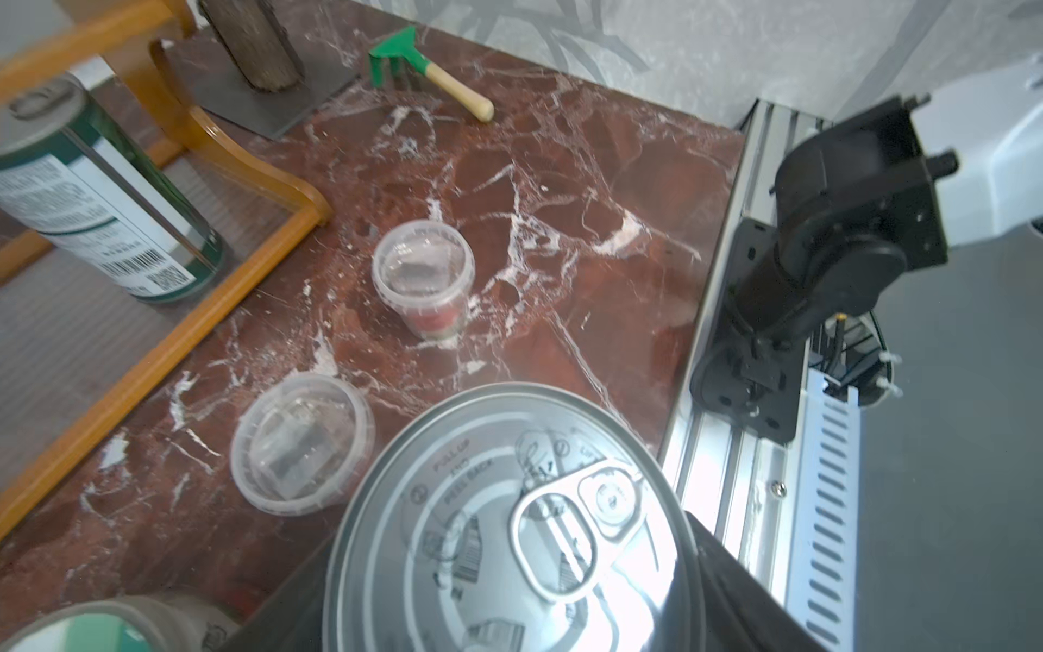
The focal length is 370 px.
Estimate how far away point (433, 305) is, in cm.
23.9
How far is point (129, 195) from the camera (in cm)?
22.7
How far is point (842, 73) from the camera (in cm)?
41.8
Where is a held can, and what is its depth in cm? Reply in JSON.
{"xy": [479, 485], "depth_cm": 8.1}
